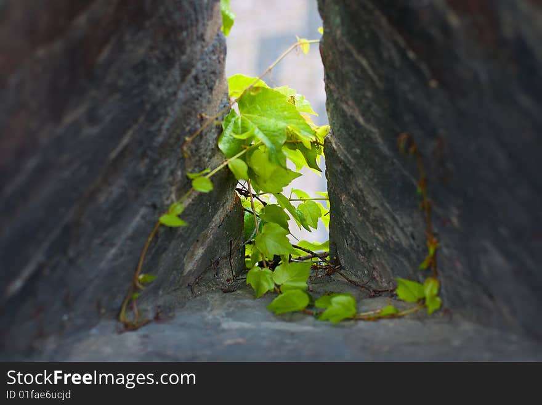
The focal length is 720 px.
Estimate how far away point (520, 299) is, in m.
0.59
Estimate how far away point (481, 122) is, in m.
0.58
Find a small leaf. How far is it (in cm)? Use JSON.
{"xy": [289, 302], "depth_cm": 71.8}
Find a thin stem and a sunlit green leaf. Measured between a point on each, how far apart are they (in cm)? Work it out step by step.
Thin stem: at (255, 217), depth: about 82.9 cm
Sunlit green leaf: at (271, 118), depth: about 75.6 cm
Offset across the image: about 10.6 cm
Depth offset = 82.9 - 75.6 = 7.3 cm
Straight-line distance = sqrt(offset across the image^2 + depth offset^2) = sqrt(10.6^2 + 7.3^2) = 12.9 cm
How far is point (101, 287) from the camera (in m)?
0.66
